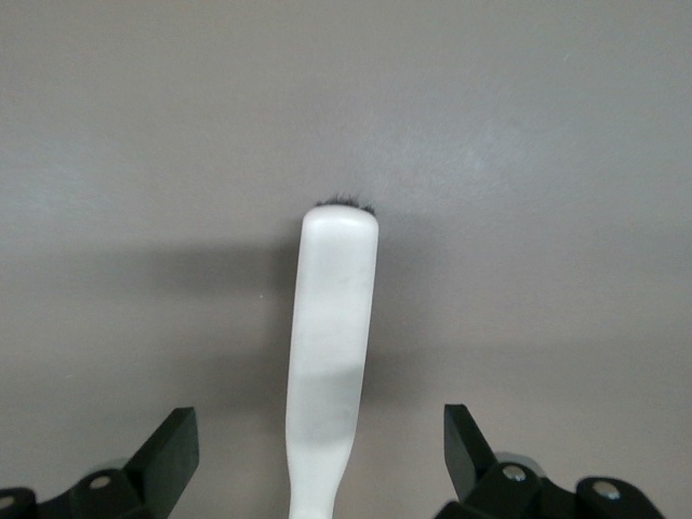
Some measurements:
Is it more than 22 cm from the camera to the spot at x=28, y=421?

yep

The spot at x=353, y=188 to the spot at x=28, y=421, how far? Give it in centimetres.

About 25.9 cm.

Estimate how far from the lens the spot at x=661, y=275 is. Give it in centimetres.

Roughly 25.1 cm from the viewpoint.

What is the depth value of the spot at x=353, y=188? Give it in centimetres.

It's roughly 24.8 cm from the lens.

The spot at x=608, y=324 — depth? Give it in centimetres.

It's 25.6 cm away.

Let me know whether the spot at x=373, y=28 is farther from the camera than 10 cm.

yep

